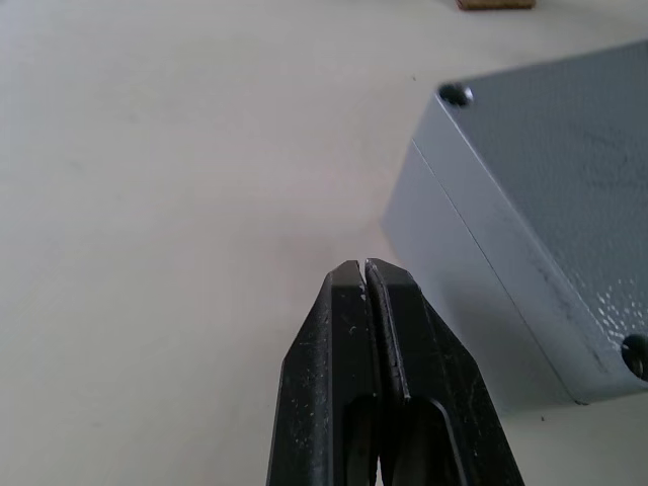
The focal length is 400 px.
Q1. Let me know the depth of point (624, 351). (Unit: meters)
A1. About 0.067 m.

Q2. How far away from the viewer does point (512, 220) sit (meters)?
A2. About 0.080 m.

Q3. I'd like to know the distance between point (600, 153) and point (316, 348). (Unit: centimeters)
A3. About 7.4 cm apart.

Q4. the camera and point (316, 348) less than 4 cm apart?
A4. No

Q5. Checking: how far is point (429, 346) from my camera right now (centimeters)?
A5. Around 6.6 cm.

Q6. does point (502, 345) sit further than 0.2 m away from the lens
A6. No

